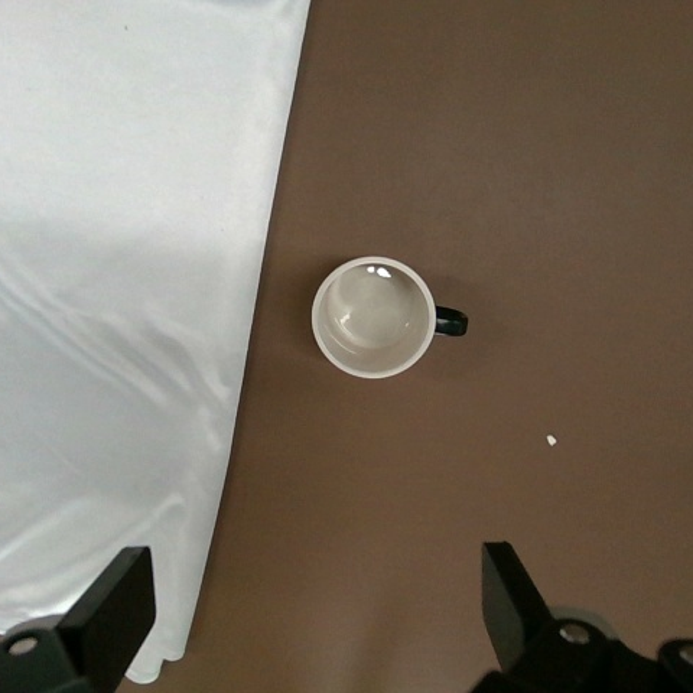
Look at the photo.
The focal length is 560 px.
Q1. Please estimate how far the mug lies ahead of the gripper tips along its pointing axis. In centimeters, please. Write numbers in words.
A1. Thirty-six centimetres.

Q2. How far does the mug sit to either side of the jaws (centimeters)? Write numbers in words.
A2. Right by three centimetres.

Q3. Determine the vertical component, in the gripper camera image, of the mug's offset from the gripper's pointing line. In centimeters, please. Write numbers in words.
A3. Up by five centimetres.

